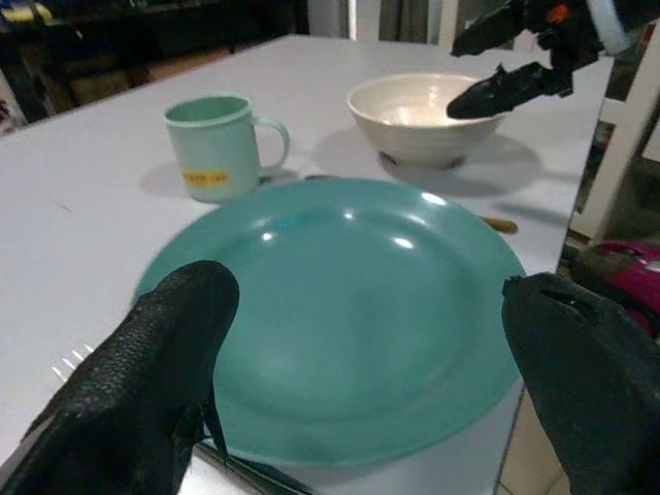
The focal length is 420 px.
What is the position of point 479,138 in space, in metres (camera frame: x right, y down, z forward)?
(0.133, -0.097, 0.369)

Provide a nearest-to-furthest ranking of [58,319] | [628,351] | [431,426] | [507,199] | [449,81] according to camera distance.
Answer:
[628,351] < [431,426] < [58,319] < [507,199] < [449,81]

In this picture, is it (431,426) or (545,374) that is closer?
(545,374)

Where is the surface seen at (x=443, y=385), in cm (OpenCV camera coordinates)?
(5.6, 6.7, 20.2)

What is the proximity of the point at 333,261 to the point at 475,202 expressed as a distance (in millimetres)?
150

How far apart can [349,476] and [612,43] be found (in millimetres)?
266

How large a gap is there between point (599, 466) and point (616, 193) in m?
1.383

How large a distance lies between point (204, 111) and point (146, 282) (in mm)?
204

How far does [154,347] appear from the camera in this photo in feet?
0.210

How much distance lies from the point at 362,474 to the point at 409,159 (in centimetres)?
28.8

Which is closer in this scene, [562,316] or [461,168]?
[562,316]

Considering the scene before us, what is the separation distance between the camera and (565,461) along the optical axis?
0.248 feet

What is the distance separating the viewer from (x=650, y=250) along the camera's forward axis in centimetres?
107.4

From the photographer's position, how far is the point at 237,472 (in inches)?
7.56

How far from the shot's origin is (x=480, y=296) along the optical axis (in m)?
0.244

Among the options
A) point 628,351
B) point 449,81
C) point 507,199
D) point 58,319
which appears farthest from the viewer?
point 449,81

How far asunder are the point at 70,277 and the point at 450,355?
0.916ft

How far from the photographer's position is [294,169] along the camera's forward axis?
43.0 cm

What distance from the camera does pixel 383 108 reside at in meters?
0.466

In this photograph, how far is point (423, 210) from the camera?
30.7 cm

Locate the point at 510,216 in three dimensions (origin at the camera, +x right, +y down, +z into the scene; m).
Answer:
(0.149, -0.026, 0.342)

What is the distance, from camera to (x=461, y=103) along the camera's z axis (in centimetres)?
32.2

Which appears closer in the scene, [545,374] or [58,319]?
[545,374]
